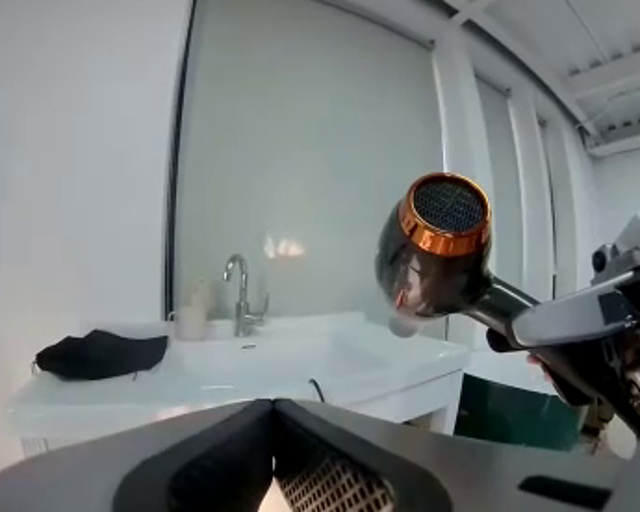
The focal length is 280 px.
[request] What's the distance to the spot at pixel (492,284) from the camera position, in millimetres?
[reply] Maybe 195 mm.
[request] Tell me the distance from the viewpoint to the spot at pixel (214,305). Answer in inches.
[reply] The camera is 37.8 in from the spot at pixel (214,305).
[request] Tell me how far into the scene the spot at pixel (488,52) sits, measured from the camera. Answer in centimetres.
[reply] About 184.2 cm from the camera.
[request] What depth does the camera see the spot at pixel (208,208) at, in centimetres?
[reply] About 97.5 cm.
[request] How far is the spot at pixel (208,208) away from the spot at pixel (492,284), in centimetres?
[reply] Approximately 96.7 cm.
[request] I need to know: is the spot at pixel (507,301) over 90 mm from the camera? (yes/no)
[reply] yes
